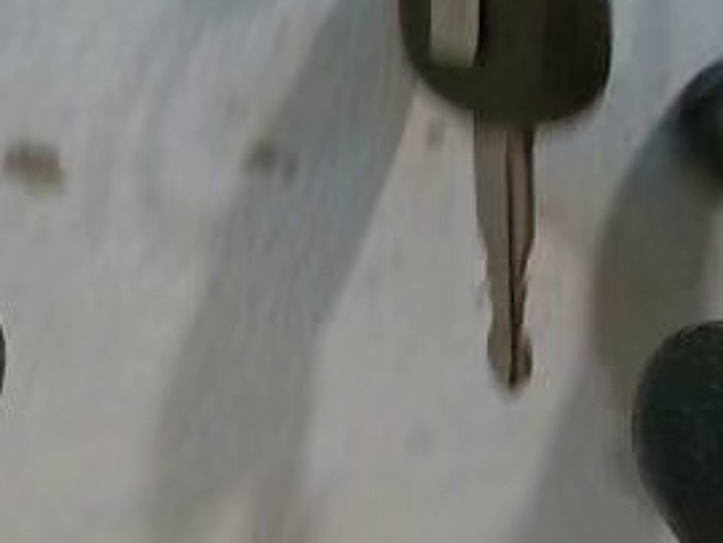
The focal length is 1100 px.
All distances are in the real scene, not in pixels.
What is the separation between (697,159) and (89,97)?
103 millimetres

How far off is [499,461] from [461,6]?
98mm

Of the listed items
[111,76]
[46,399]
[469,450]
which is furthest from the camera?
[469,450]

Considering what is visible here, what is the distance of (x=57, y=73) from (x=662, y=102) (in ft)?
0.32

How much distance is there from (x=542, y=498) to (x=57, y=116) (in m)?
0.13

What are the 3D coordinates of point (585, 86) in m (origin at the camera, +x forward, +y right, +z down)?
(0.157, 0.031, -0.026)

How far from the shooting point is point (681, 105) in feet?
0.60

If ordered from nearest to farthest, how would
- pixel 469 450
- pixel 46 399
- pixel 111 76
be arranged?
pixel 111 76 < pixel 46 399 < pixel 469 450

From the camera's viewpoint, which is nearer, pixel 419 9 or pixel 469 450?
pixel 419 9

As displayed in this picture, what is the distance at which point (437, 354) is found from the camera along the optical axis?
197 mm

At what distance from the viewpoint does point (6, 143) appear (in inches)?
5.94

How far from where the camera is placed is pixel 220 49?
15.5 centimetres

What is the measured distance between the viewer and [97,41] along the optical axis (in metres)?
0.15

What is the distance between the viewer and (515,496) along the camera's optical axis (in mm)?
223

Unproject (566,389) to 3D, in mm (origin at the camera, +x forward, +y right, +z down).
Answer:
(211, 38, 23)

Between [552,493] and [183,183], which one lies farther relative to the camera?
[552,493]

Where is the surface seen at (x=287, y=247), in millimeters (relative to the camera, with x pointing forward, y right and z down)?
(176, -13, -4)

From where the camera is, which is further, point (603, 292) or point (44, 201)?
point (603, 292)

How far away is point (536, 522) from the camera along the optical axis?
22.9cm

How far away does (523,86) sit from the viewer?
0.516 feet

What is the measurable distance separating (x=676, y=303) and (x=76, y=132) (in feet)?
0.38

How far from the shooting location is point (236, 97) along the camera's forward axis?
16.0cm

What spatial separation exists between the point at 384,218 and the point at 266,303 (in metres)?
0.02
